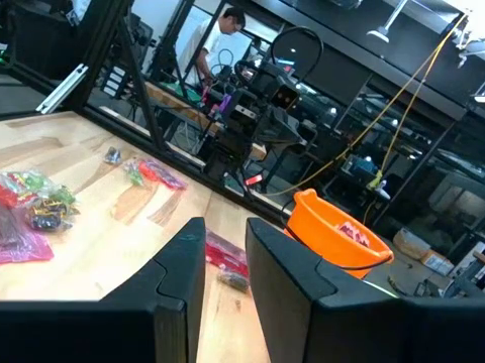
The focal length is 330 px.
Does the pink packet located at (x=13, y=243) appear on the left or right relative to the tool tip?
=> left
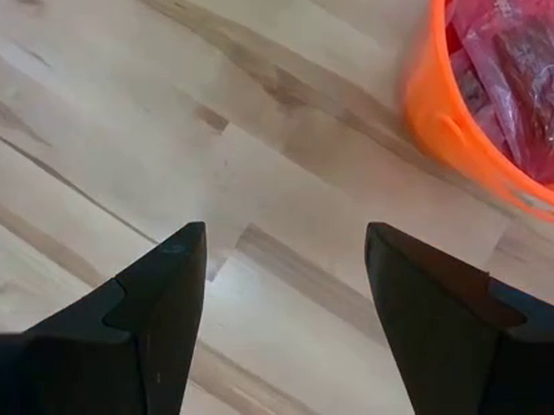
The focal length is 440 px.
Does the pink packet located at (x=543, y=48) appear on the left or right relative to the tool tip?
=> right
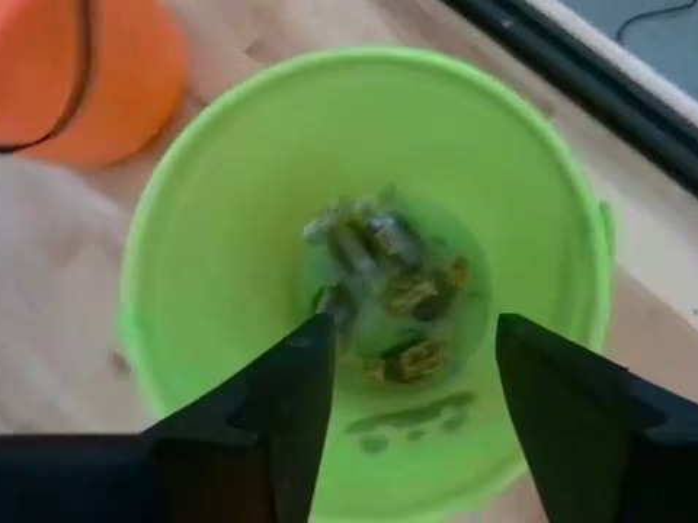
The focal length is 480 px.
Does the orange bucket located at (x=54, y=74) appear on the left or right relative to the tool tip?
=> left
